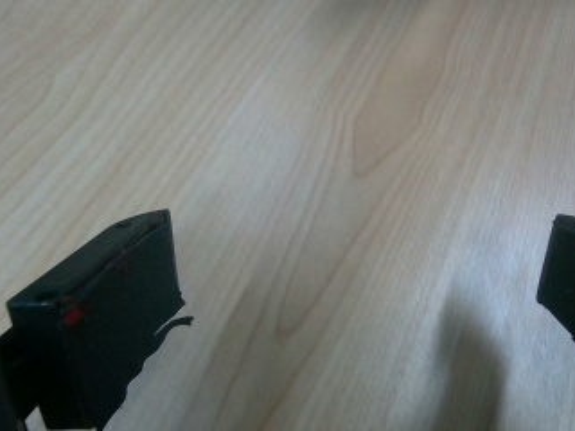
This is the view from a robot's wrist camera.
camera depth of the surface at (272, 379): 4.1 inches.
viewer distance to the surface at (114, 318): 2.7 inches.
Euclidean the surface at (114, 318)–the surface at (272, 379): 2.1 inches.
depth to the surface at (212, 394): 4.1 inches.
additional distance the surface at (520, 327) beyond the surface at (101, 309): 1.6 inches.
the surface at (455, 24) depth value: 6.4 inches.
